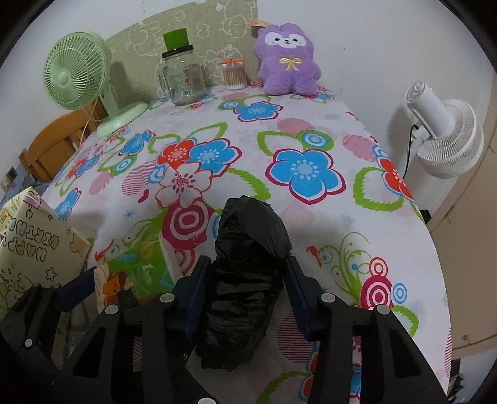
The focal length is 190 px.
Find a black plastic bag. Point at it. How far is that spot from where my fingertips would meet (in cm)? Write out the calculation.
Where the fingertips would meet: pixel (248, 265), depth ≈ 12.9 cm
Black plastic bag: pixel (252, 243), depth ≈ 10.1 cm
Ahead = object depth - fingertip depth = 10.1 - 12.9 = -2.8 cm
Right of the fingertips ≈ 0.2 cm
Down from the fingertips ≈ -2.0 cm
Distance = √(ahead² + right² + down²) = √((-2.8)² + 0.2² + (-2.0)²) = 3.4 cm
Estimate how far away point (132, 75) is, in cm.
39.8
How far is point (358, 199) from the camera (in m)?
0.16
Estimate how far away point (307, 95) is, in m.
0.34
